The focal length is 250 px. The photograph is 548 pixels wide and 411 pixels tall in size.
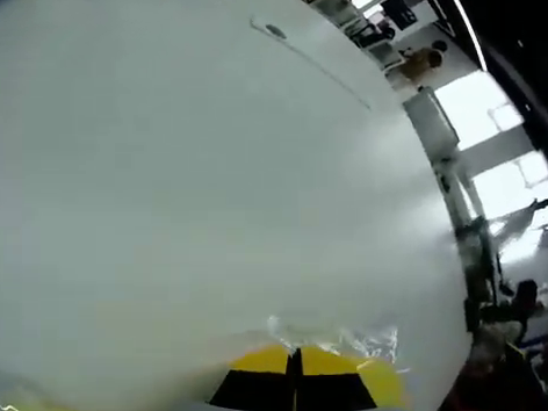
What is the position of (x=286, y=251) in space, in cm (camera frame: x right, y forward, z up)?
(0.8, 16.1, -3.1)

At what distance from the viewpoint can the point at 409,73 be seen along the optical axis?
2615mm

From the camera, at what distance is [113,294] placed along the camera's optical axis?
0.09 meters

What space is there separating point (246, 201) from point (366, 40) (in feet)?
10.80

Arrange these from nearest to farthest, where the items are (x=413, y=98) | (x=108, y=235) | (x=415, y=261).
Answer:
(x=108, y=235)
(x=415, y=261)
(x=413, y=98)

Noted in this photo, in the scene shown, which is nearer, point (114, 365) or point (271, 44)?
point (114, 365)

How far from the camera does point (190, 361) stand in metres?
0.10

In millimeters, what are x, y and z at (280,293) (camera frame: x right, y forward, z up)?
(4, 144, -54)

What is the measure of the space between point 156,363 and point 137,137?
120mm

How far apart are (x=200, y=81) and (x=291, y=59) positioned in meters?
0.19

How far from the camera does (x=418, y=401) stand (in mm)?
191

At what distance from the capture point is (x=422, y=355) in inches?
9.01

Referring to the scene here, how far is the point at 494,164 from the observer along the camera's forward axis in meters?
3.08

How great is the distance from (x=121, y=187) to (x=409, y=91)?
161.12 inches

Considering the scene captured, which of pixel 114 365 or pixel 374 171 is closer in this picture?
pixel 114 365

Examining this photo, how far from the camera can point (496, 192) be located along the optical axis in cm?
298.8

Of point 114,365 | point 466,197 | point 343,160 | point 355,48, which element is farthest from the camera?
point 466,197

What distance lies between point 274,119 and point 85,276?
19.0 cm

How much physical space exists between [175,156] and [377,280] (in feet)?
0.69

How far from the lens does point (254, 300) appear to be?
0.13m

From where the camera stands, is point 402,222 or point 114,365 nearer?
point 114,365

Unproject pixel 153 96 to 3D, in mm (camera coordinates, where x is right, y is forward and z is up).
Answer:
(-83, 142, 76)

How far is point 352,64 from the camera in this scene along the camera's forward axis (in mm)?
555
